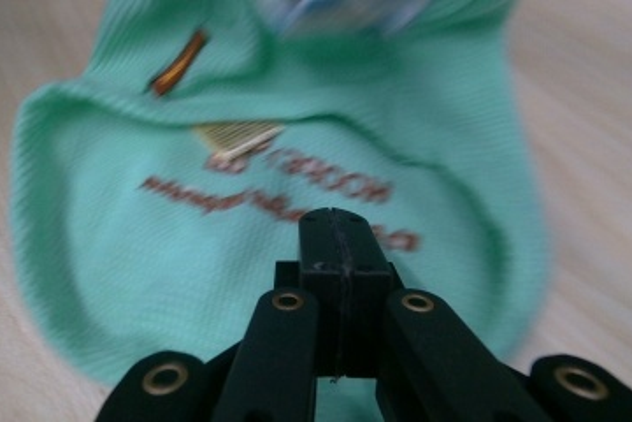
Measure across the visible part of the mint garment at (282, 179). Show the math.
Physical size ≈ 18.0 cm
Endpoints: (13, 199), (528, 162)
Size in the image = √((528 − 13)² + (199 − 162)²) = 516 px
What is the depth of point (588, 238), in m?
0.118
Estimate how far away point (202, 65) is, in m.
0.154
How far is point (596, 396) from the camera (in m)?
0.050
